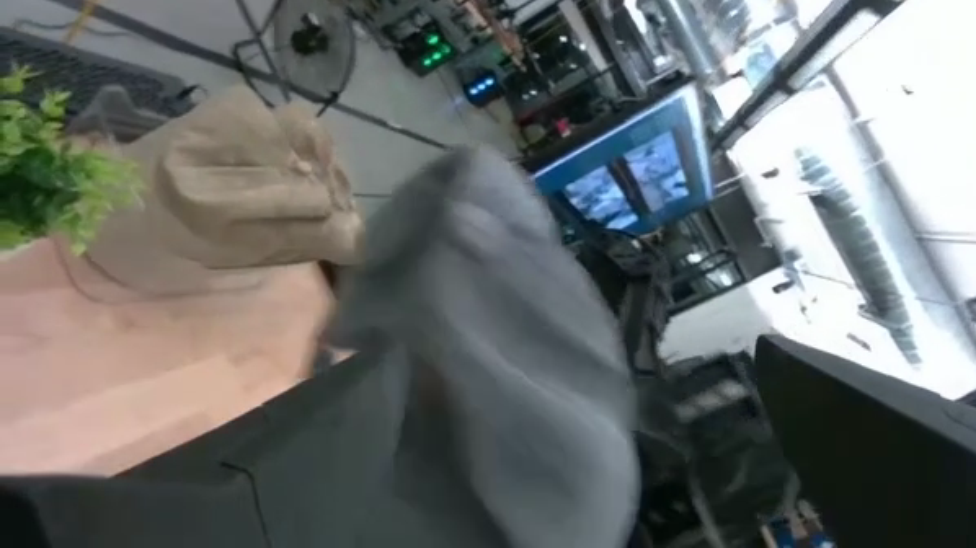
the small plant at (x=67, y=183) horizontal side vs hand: Left
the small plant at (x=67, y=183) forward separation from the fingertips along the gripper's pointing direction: 0.230 metres
